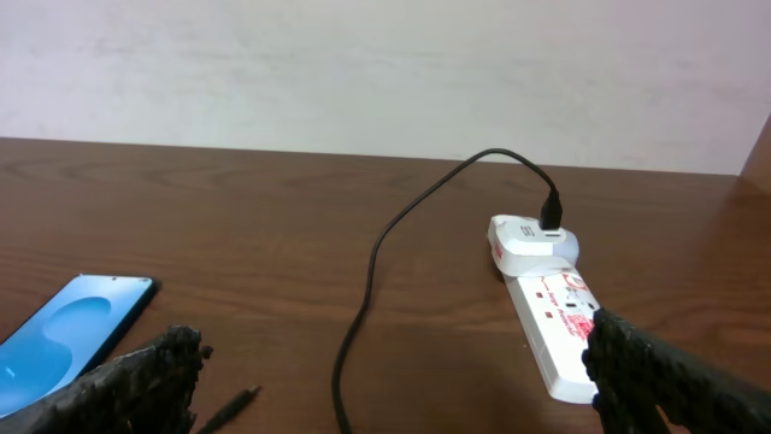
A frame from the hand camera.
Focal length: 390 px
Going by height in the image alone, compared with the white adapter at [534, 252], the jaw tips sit lower.
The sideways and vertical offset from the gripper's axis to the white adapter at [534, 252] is 13 cm to the right and 10 cm down.
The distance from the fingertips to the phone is 30 cm.
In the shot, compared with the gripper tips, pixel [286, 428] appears lower.
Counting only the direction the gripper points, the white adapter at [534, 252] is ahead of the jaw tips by 23 cm.
